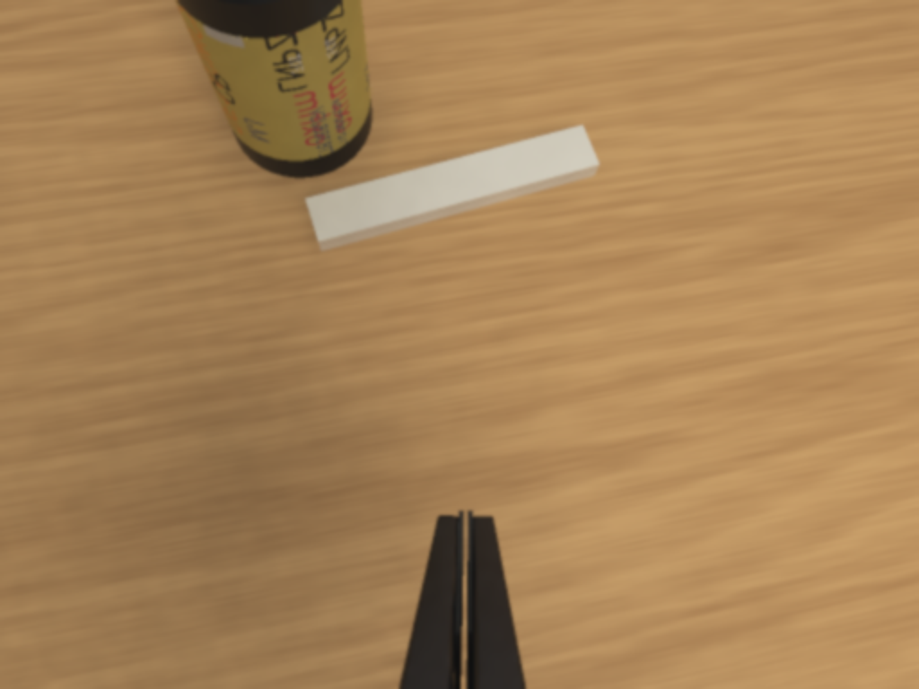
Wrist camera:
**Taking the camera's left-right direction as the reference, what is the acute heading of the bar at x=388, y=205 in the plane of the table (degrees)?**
18°

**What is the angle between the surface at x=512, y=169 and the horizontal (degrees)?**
0°

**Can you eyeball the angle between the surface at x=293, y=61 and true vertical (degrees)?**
0°

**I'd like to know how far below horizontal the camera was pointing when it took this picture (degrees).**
73°

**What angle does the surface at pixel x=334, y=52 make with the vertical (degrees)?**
0°

